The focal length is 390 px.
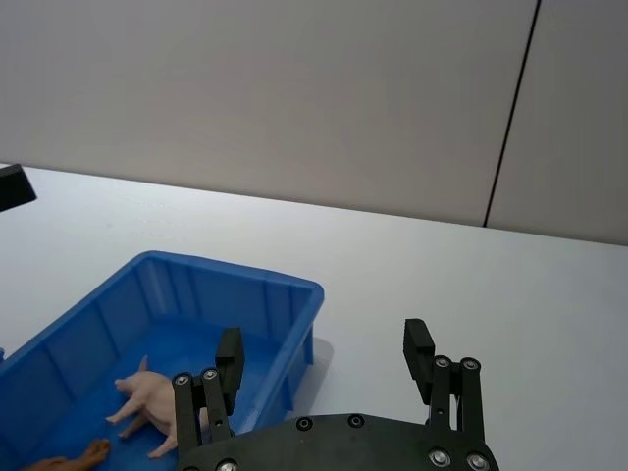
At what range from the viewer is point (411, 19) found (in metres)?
0.428

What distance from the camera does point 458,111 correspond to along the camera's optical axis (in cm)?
45.9

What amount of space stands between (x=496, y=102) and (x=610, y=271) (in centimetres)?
22.8

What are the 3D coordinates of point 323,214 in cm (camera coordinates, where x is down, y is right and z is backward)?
(-3.0, 1.6, -54.2)

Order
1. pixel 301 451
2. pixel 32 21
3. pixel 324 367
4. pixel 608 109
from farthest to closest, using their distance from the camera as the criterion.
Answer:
pixel 32 21
pixel 608 109
pixel 324 367
pixel 301 451

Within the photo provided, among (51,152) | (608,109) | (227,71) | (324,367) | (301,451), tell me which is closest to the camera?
(301,451)

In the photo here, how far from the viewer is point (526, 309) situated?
380 millimetres

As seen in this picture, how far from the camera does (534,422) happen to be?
28.4cm

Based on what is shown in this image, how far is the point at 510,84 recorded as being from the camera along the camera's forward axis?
429 millimetres

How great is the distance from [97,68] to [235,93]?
0.749 feet

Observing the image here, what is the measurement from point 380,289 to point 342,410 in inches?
5.76

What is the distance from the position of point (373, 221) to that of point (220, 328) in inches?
10.14

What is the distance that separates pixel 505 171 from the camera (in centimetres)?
47.5

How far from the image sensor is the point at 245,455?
0.104 meters

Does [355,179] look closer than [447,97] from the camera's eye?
No

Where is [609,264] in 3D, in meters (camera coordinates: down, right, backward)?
(0.032, 0.338, -0.434)

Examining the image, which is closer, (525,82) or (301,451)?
(301,451)

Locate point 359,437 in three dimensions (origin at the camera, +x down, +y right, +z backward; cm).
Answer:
(5.6, 1.3, -10.6)

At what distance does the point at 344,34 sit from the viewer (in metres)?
0.456

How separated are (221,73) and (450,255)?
1.259 ft

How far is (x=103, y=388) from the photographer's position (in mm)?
306

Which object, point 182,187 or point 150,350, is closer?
point 150,350

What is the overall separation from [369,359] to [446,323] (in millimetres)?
89
